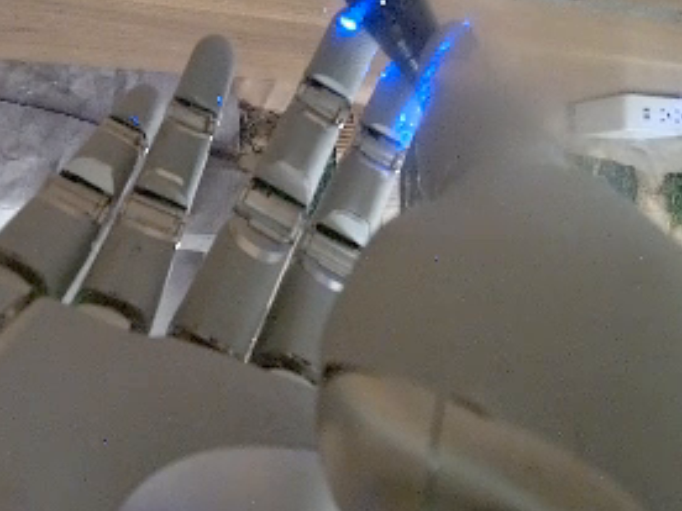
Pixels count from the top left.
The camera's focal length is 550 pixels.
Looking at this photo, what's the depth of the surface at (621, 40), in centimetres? About 53.0 cm
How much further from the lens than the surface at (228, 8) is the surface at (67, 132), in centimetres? About 10.6 cm
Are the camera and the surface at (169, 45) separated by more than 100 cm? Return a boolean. False
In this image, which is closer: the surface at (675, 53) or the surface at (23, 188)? The surface at (23, 188)
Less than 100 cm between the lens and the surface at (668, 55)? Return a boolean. True
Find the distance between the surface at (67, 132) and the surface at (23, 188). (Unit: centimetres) About 6.3 cm
